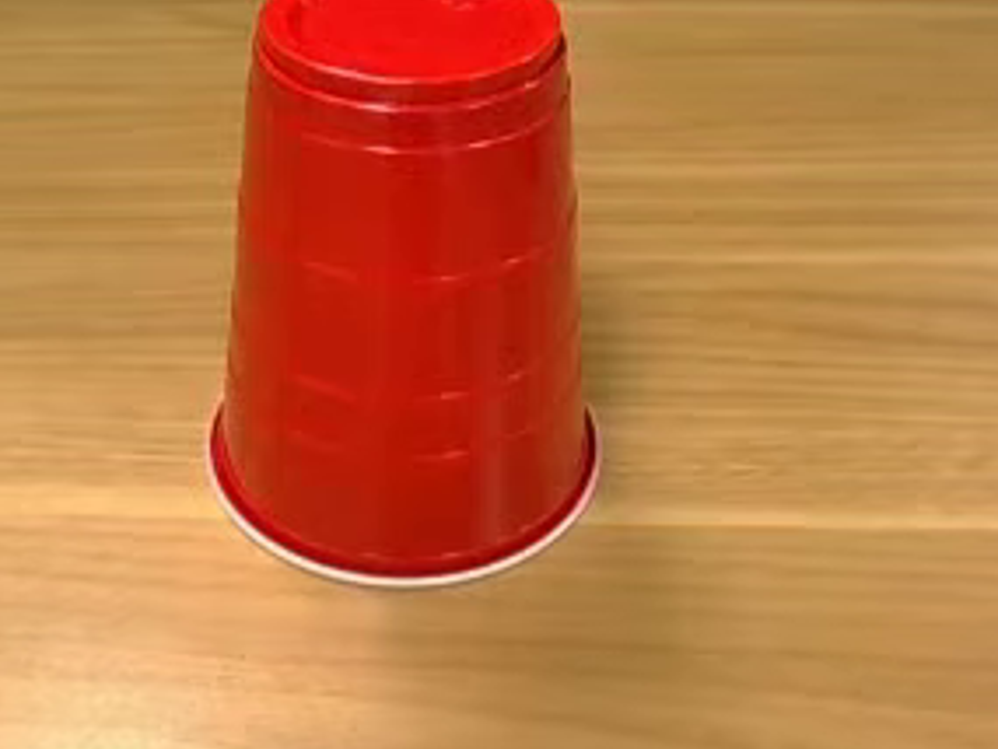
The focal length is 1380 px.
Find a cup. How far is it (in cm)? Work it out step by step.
Location: (400, 439)
Opposite edges: (236, 271), (576, 271)
Apparent size = 576 - 236 = 340 px
Physical size ~ 7.1 cm
Depth = focal length * physical size / apparent size = 1380 * 7.1 / 340 = 28.8 cm
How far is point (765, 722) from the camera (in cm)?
27.0
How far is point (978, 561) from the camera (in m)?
0.304
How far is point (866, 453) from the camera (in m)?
0.334
